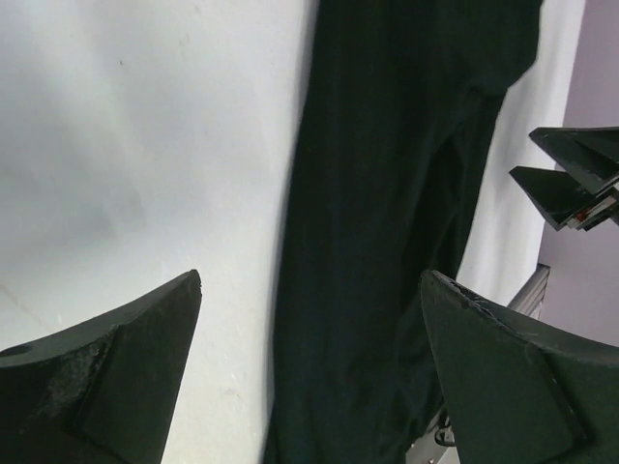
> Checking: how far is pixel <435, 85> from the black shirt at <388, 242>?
11.9 cm
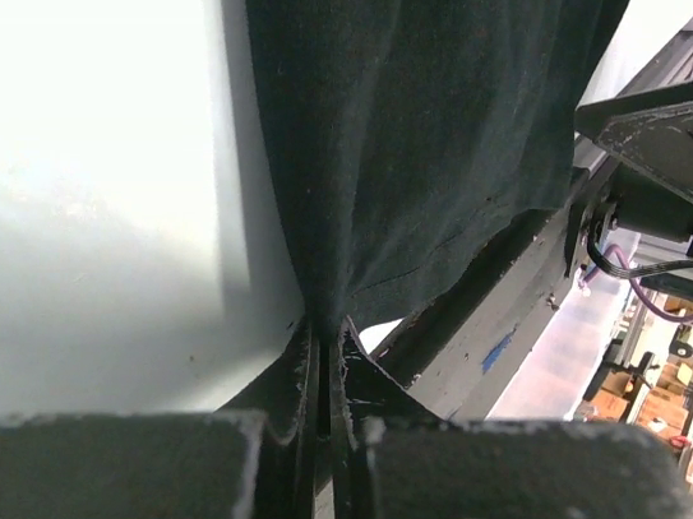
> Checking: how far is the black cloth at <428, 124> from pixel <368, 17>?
4.4 cm
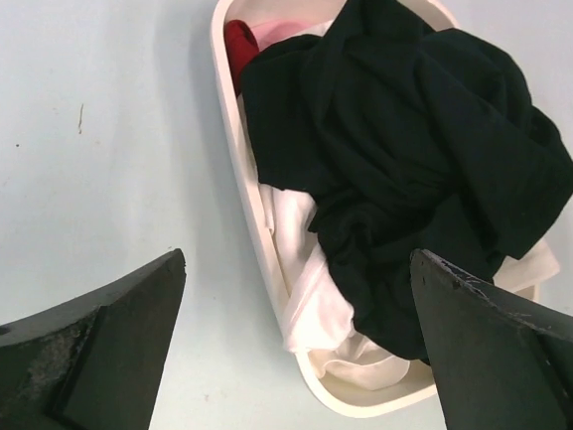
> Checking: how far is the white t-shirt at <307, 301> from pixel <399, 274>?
6.7 cm
